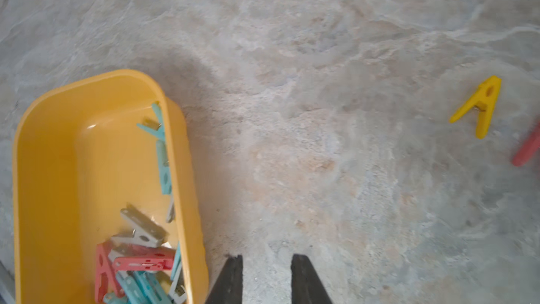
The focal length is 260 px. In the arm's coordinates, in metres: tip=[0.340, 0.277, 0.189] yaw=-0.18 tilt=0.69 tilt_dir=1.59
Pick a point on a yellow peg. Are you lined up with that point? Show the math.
Yellow peg: pixel (480, 107)
Where the gripper would land if lowered vertically: (295, 212)
Error right in the image ≈ 0.179 m
Error up in the image ≈ 0.095 m
Image right, in the arm's axes = (cos(yaw), sin(yaw)) = (cos(-0.18), sin(-0.18)) = (0.984, -0.179)
Image up, in the arm's axes = (-sin(yaw), cos(yaw)) = (0.179, 0.984)
Move = error right * image right + error up * image up = 0.179 * (0.984, -0.179) + 0.095 * (0.179, 0.984) = (0.193, 0.061) m
Target = tip + move = (0.340, 0.277) + (0.193, 0.061) = (0.533, 0.338) m
Distance to move = sqrt(0.193^2 + 0.061^2) = 0.202 m
Lined up (within 0.02 m)? 0.202 >= 0.02, so no
